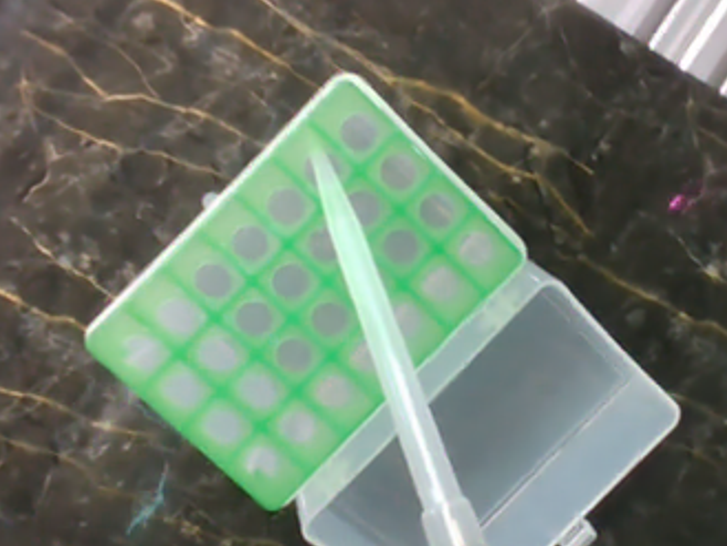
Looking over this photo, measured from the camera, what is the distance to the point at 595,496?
426 millimetres

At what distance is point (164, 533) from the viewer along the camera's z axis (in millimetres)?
475

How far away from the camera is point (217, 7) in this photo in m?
0.450

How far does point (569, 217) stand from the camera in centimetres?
45.7

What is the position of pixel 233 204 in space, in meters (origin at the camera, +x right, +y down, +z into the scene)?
(-0.042, -0.022, 0.330)

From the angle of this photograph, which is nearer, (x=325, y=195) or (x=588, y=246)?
(x=325, y=195)

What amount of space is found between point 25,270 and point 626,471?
0.281 metres

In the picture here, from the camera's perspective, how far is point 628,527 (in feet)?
1.550

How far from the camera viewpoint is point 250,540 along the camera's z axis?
0.475 metres

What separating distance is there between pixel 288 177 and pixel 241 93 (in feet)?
0.454

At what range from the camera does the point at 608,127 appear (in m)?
0.453

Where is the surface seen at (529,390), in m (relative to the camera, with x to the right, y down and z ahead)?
(0.078, 0.055, 0.463)

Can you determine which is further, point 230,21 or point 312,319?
point 230,21

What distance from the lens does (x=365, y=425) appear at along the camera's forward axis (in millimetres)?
344

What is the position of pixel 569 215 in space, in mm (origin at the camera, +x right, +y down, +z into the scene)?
(95, -27, 457)

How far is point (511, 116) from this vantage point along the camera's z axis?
45.3 centimetres

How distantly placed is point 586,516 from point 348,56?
0.244 metres

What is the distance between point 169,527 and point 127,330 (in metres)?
0.172

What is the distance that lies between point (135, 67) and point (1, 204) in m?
0.084

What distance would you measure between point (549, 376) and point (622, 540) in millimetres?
90

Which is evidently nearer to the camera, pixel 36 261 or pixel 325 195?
pixel 325 195
